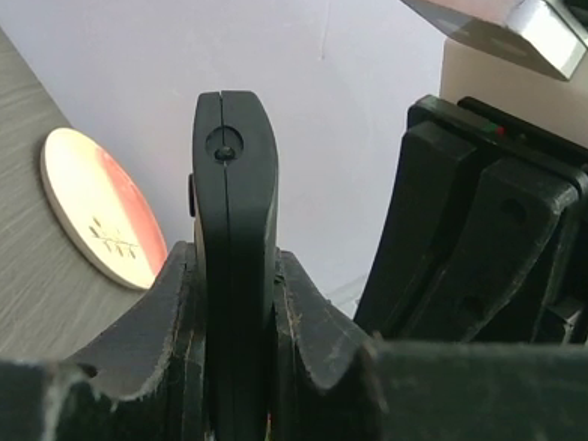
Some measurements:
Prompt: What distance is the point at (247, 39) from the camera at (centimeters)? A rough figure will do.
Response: 73 centimeters.

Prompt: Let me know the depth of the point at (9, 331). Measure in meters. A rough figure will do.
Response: Estimated at 0.42 meters.

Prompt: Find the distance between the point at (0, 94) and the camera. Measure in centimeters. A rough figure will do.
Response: I'd say 59 centimeters.

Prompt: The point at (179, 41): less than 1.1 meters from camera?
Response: Yep

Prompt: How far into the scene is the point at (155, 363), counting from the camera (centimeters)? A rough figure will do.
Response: Roughly 8 centimeters from the viewpoint.

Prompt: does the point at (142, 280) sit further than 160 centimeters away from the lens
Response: Nope

